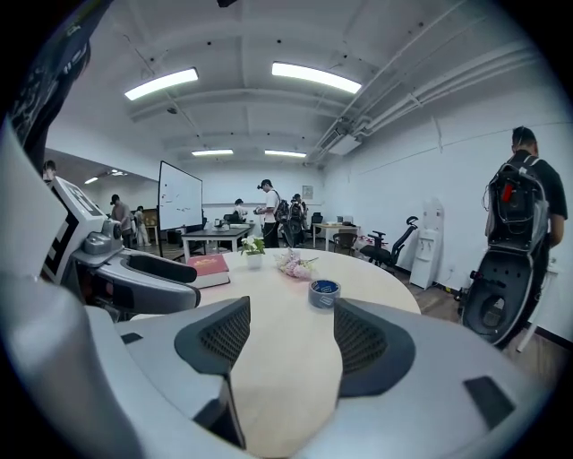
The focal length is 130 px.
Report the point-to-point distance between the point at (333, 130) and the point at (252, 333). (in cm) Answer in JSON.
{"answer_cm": 397.0}
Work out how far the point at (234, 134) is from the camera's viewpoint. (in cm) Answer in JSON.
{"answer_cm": 343.4}
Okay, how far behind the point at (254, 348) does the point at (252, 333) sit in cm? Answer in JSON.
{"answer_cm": 4.0}
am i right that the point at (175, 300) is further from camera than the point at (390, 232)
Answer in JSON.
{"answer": false}
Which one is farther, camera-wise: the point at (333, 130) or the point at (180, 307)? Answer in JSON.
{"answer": "point at (333, 130)"}
